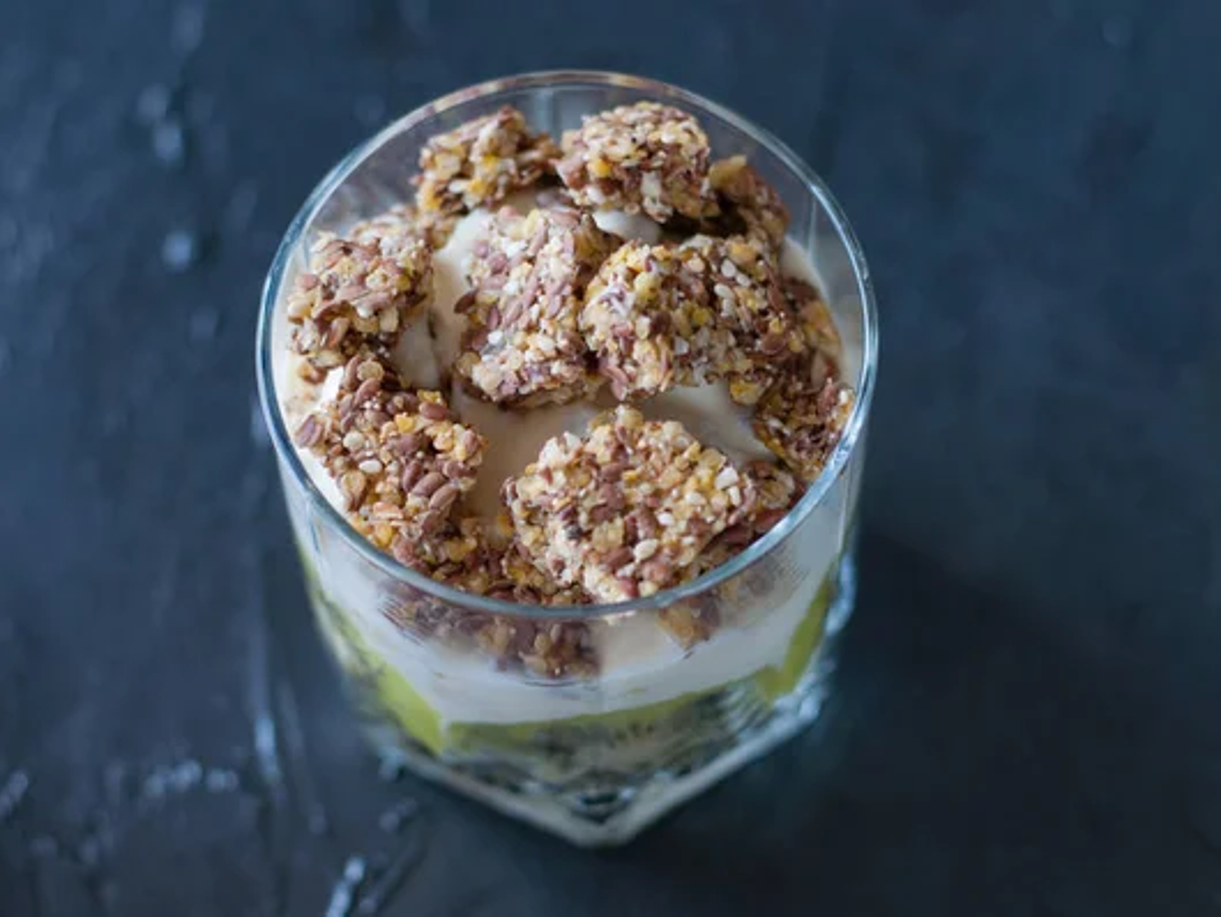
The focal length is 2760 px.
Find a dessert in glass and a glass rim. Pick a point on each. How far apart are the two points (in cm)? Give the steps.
Dessert in glass: pixel (570, 438), depth ≈ 37.1 cm
Glass rim: pixel (588, 609), depth ≈ 36.2 cm
Offset across the image ≈ 2.3 cm
Depth offset = 37.1 − 36.2 = 0.9 cm
Distance = √(offset across the image² + depth offset²) = √(2.3² + 0.9²) = 2.5 cm
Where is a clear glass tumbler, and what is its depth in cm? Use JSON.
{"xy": [636, 673], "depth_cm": 37.8}
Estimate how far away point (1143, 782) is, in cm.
45.6
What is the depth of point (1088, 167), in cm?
50.4
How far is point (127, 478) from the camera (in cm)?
47.6
